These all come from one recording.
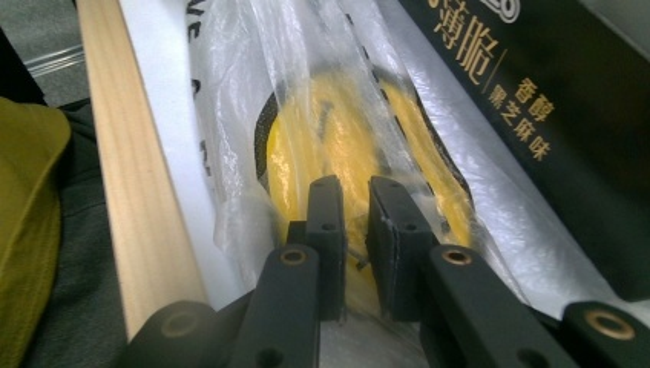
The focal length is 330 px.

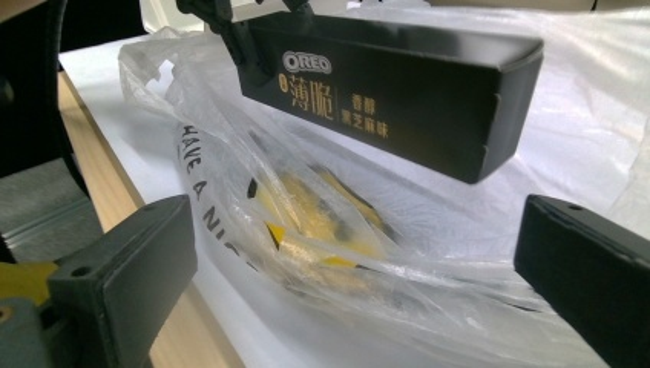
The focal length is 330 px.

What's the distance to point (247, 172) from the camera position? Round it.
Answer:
That's 23 centimetres.
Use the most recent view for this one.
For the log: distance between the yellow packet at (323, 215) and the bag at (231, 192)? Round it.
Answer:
Looks like 6 centimetres.
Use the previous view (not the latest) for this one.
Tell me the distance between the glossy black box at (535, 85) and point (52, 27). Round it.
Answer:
Looks like 159 centimetres.
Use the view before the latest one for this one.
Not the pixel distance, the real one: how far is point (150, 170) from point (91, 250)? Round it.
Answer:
approx 10 centimetres
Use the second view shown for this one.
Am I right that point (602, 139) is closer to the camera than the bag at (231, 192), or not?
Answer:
no
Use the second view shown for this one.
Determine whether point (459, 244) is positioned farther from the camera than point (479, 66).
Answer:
yes
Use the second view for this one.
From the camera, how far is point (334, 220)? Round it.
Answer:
The depth is 20 centimetres.
